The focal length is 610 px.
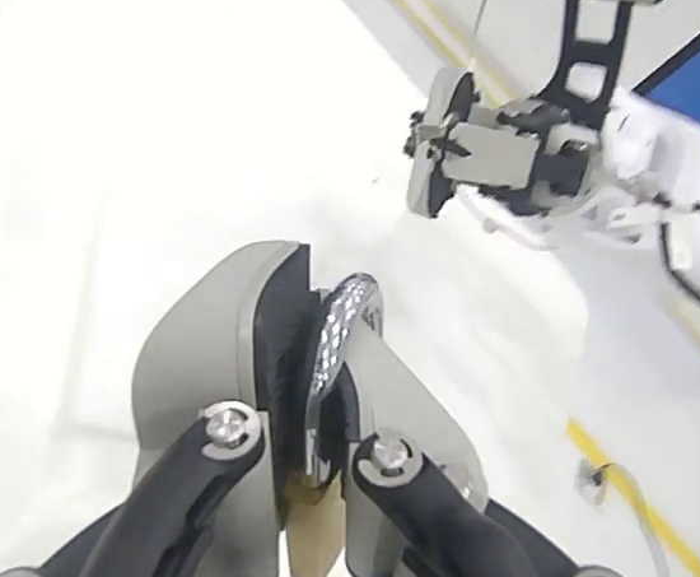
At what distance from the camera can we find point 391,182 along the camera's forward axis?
0.549 m

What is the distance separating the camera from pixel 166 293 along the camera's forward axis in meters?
0.323

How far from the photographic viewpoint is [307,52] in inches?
22.65

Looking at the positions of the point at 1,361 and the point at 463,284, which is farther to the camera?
the point at 463,284

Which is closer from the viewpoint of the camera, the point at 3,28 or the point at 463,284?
the point at 3,28

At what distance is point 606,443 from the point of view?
2.240 meters

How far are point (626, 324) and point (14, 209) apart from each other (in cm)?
301.6

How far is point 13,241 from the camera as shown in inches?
11.12

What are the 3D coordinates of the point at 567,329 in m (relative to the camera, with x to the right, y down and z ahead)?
(0.225, 0.042, 0.637)

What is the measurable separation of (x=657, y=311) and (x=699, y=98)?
3.577ft

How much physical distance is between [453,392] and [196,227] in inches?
8.60

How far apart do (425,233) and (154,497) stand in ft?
1.571

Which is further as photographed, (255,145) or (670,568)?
(670,568)

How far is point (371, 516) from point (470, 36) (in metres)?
3.354

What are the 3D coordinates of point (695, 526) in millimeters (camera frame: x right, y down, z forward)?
(1344, 924, 2338)

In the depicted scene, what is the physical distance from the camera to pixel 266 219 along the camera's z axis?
0.407 metres

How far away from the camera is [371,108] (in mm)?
604

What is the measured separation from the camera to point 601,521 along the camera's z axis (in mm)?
1967

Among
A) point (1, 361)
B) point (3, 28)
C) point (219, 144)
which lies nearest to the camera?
point (1, 361)

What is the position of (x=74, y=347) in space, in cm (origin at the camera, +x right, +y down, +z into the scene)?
(-12.8, 2.7, 27.5)

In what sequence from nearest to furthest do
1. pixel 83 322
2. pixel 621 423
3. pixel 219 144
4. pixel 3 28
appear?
pixel 83 322, pixel 3 28, pixel 219 144, pixel 621 423

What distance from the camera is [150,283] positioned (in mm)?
320

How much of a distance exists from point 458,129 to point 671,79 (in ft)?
10.081
